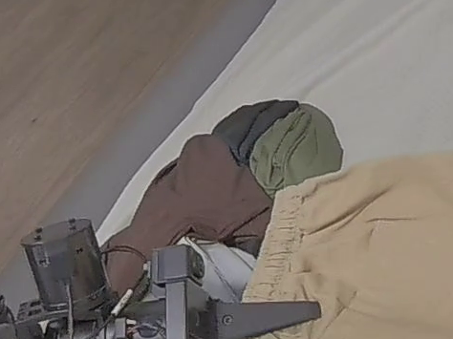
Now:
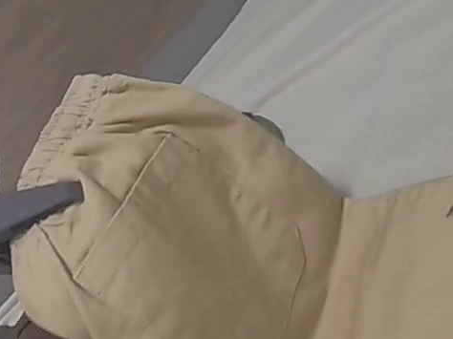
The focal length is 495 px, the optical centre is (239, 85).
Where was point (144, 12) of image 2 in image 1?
[181, 5]
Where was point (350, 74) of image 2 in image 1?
[398, 61]
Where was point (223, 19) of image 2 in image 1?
[259, 9]
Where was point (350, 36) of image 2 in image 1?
[395, 23]
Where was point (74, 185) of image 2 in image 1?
moved
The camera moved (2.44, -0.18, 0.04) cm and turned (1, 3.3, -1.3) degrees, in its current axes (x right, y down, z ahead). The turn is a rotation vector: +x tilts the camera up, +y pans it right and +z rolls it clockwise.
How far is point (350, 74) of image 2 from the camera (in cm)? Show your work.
In image 1: (398, 61)
Lens distortion: too large to triangulate
Depth ≈ 58.4 cm
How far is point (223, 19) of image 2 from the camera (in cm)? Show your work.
In image 1: (259, 9)
Lens distortion: small
Without the rotation = (259, 9) rotated by (-1, -3.3, 1.3) degrees = (232, 18)
Parallax in x = 232 - 223 = 9 px, too small to triangulate
Depth ≈ 130.4 cm
